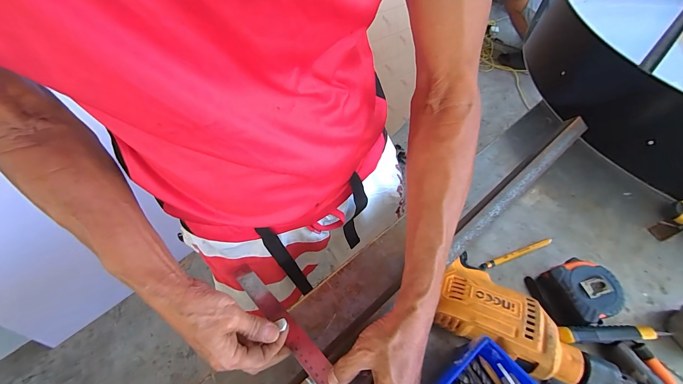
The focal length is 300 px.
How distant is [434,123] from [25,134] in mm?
399

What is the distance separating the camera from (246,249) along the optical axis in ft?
1.455

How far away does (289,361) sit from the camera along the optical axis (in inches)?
15.61

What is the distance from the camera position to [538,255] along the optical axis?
1.565 feet

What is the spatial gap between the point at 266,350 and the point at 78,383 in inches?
46.93

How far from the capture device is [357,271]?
47.1cm

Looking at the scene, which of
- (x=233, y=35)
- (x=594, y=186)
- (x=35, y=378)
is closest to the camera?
(x=233, y=35)

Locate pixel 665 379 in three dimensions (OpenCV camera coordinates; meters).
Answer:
(0.401, 0.232, 0.369)

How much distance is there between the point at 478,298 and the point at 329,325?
20.2cm

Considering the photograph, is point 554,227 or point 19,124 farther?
point 554,227

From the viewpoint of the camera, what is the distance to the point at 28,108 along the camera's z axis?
0.285 metres

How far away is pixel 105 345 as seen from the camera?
1101mm

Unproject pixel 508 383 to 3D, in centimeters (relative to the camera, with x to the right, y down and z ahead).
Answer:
(17.1, 19.6, 30.4)

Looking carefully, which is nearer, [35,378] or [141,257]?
[141,257]

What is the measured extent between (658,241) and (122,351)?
1.520 meters

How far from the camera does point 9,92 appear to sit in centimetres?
26.0

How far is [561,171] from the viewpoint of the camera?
22.10 inches

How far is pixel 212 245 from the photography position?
1.391 feet

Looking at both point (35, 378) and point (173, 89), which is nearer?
point (173, 89)

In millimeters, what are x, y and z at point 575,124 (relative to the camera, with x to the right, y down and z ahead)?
(390, -113, 495)

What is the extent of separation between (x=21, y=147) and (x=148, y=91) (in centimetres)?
21.1

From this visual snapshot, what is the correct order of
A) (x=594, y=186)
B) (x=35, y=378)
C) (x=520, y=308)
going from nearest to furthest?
(x=520, y=308), (x=594, y=186), (x=35, y=378)

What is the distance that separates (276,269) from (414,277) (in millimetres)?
268
